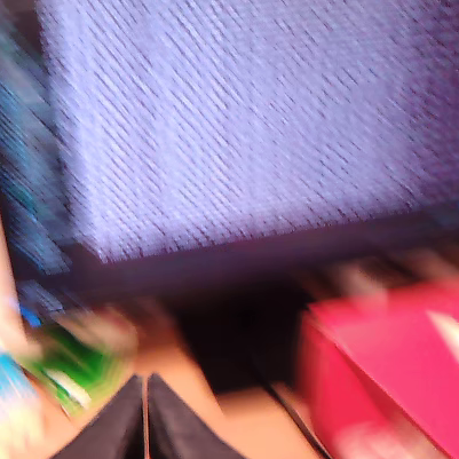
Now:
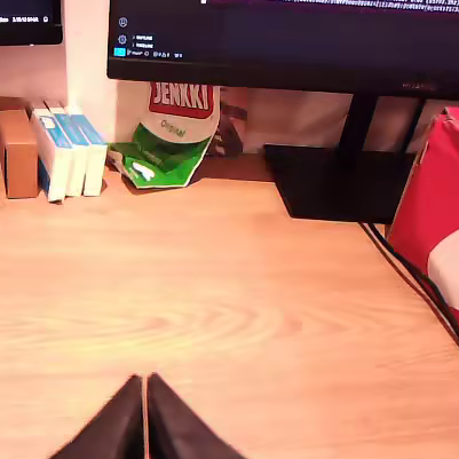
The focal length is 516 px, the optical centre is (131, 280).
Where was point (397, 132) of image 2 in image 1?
hidden
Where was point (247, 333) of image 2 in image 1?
out of view
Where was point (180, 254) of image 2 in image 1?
out of view
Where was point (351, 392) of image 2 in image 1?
out of view
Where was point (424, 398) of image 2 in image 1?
out of view
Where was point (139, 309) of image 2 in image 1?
out of view
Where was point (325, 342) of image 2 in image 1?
out of view
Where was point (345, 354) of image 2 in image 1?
out of view
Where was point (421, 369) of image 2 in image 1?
out of view
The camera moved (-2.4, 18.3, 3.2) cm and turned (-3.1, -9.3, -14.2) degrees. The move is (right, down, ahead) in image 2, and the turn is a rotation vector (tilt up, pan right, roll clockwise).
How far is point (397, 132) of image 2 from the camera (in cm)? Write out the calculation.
Match in image 1: hidden, so can't triangulate
Depth by eye ≈ 62.8 cm
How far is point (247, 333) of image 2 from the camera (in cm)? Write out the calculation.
Match in image 1: out of view, so can't triangulate
Depth by eye ≈ 34.9 cm
